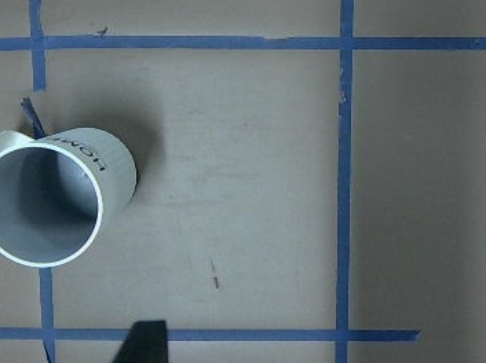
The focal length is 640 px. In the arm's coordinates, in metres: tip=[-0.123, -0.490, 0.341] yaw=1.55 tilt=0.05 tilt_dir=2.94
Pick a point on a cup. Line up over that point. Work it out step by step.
Cup: pixel (48, 191)
Spot straight below the gripper: (323, 153)
Error right in the image ≈ -0.217 m
Error up in the image ≈ -0.026 m
Image right, in the arm's axes = (cos(yaw), sin(yaw)) = (cos(1.55), sin(1.55)) = (0.021, 1.000)
Image up, in the arm's axes = (-sin(yaw), cos(yaw)) = (-1.000, 0.021)
Move = error right · image right + error up · image up = -0.217 · (0.021, 1.000) + (-0.026) · (-1.000, 0.021) = (0.021, -0.218) m
Target = tip + move = (-0.123, -0.490) + (0.021, -0.218) = (-0.102, -0.708) m
Distance to move = √(0.021² + (-0.218)²) = 0.219 m
Lined up to begin with (within 0.02 m)? 0.219 ≥ 0.02, so no
